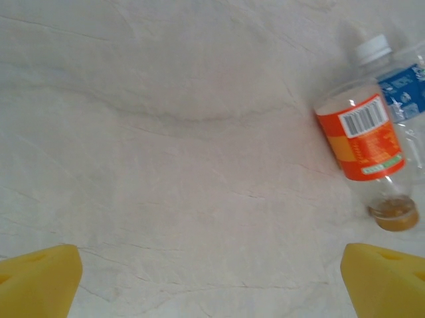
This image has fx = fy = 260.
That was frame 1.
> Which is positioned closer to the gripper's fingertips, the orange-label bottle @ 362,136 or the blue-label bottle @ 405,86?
the orange-label bottle
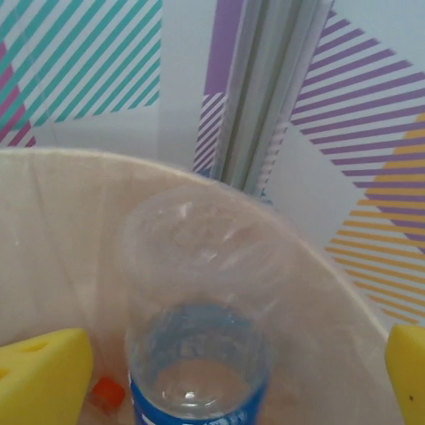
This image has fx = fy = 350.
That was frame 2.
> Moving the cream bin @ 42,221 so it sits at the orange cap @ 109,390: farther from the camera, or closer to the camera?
farther
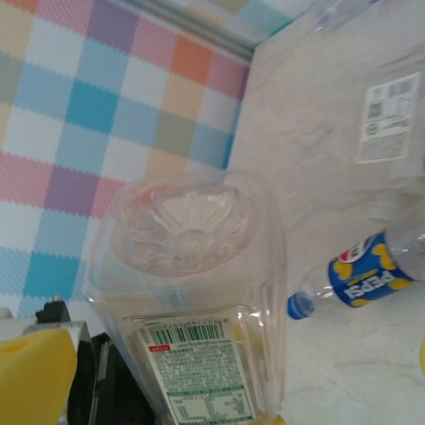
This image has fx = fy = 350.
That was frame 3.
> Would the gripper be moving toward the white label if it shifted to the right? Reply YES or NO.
YES
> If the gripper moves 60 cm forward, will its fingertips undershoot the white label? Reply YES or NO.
NO
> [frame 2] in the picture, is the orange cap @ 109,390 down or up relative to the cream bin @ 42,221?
down
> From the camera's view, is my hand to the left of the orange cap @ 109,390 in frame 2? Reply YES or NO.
NO
